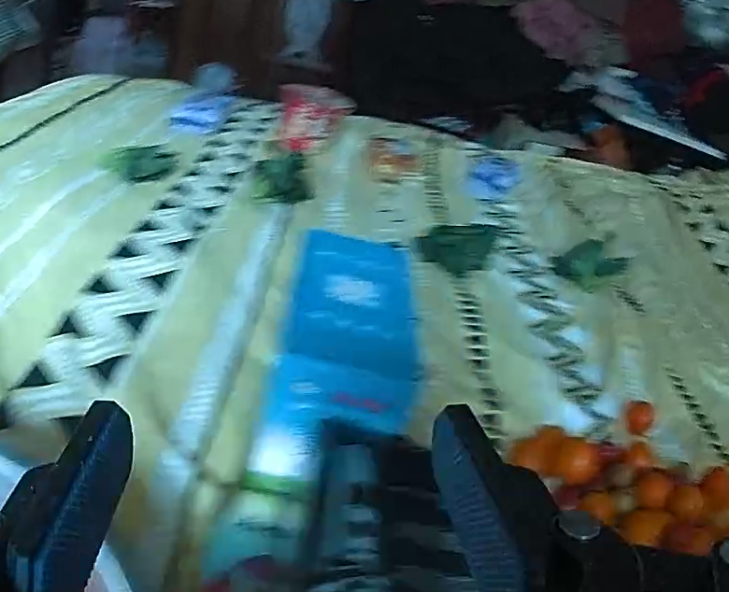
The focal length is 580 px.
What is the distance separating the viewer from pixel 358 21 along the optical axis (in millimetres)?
1550

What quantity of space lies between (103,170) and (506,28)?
47.40 inches

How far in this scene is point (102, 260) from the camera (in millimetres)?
580

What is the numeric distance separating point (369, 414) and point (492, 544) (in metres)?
0.252

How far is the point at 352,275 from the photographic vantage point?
409 millimetres

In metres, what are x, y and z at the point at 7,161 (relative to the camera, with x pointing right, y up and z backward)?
(-0.530, 0.200, -0.721)

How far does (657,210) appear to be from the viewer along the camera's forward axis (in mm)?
1191

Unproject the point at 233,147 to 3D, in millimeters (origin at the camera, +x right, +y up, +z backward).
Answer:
(-233, 268, -990)

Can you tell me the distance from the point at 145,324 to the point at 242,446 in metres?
0.173

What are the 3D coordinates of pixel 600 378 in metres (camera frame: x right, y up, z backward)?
(0.286, -0.100, -0.649)

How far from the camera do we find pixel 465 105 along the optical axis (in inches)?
61.78

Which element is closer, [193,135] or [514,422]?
[514,422]

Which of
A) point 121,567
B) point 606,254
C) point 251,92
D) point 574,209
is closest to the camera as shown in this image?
point 121,567

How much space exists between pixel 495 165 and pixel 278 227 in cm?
56.6

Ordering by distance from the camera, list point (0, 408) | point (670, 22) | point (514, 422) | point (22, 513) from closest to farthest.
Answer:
point (22, 513)
point (0, 408)
point (514, 422)
point (670, 22)

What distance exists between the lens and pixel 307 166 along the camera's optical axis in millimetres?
1004

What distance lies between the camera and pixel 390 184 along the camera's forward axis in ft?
3.367

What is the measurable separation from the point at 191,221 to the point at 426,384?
0.370 meters

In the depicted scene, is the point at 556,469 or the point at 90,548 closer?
the point at 90,548

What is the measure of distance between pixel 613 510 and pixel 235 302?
424mm

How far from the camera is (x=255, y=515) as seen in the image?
0.344 m

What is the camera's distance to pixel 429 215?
3.089 ft
